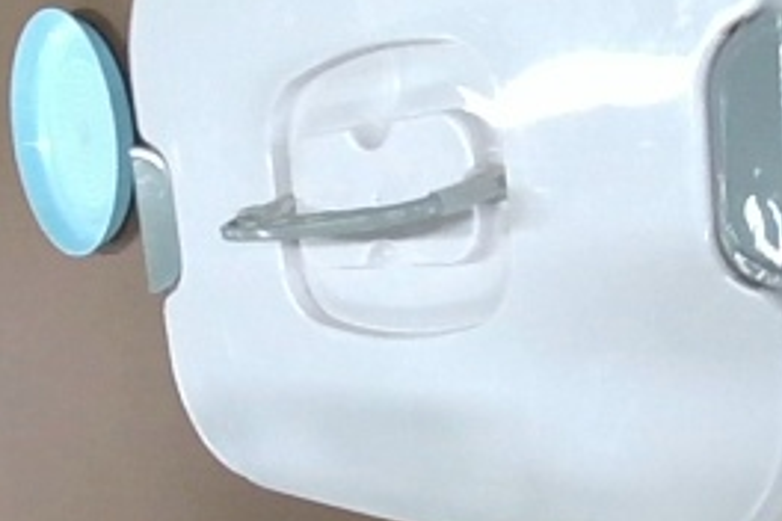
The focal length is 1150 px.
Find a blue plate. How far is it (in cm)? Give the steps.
Position in the image: (72, 128)
Endpoints: (61, 11), (83, 253)
Apparent size = sqrt((83 - 61)^2 + (253 - 11)^2) = 243 px
Actual size: about 18.1 cm
Distance from the camera = focal length * actual size / apparent size = 1150 * 18.1 / 243 = 85.7 cm
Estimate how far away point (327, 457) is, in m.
0.45
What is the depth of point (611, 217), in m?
0.32
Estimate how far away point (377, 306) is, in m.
0.41
